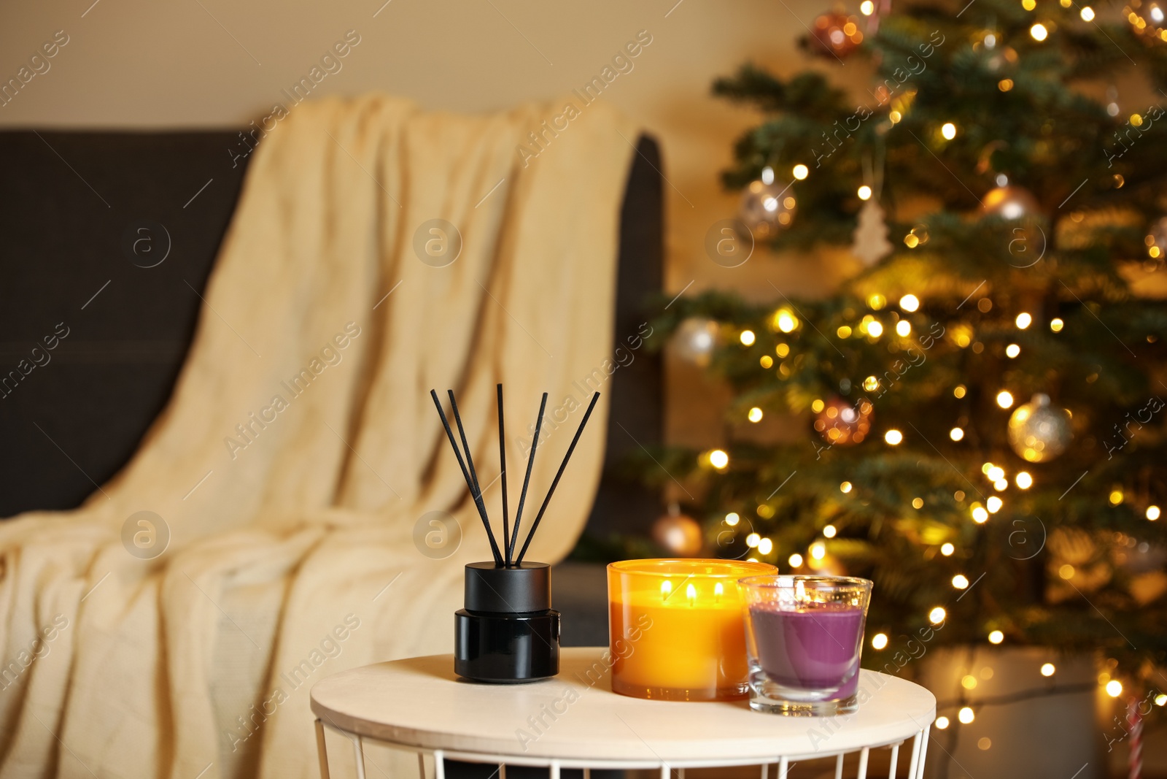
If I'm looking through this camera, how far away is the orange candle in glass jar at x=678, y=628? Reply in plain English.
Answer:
1.122m, roughly.
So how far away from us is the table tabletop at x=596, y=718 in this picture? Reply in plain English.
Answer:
Roughly 1.065m from the viewpoint.
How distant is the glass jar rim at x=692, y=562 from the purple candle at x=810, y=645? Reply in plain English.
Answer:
Estimated: 0.162m.
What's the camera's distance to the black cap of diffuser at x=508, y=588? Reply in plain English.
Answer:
That's 1.175m.
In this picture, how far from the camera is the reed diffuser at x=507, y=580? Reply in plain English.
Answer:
Roughly 1.175m from the viewpoint.
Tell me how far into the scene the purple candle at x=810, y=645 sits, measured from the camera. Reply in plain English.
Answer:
Somewhere near 1.063m.
